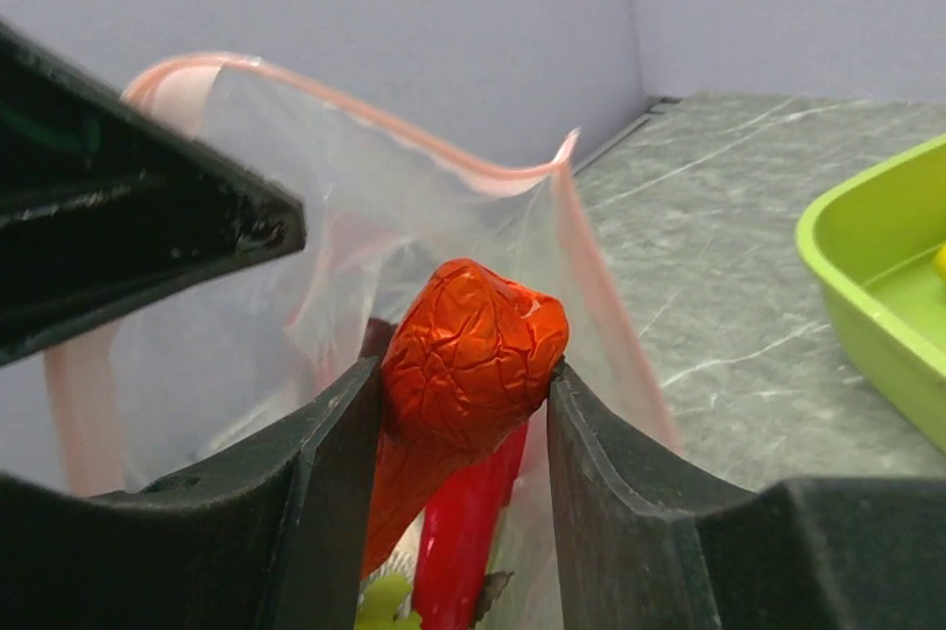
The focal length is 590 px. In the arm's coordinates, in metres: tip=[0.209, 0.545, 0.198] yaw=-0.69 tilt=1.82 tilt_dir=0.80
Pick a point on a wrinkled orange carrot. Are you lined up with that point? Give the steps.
Wrinkled orange carrot: pixel (483, 330)
Where the gripper would land, going straight down: (465, 374)
Error right in the image ≈ 0.011 m
Error up in the image ≈ -0.008 m, ignoring height (the point only appears above the landing spot because of the viewpoint)
Image right, in the arm's axes = (cos(yaw), sin(yaw)) = (cos(-0.69), sin(-0.69)) = (0.771, -0.637)
Image up, in the arm's axes = (-sin(yaw), cos(yaw)) = (0.637, 0.771)
Move = error right · image right + error up · image up = 0.011 · (0.771, -0.637) + (-0.008) · (0.637, 0.771) = (0.003, -0.013) m
Target = tip + move = (0.209, 0.545) + (0.003, -0.013) = (0.212, 0.532) m
Distance to move = √(0.003² + (-0.013)²) = 0.013 m
Lined up (within 0.02 m)? 0.013 < 0.02, so yes
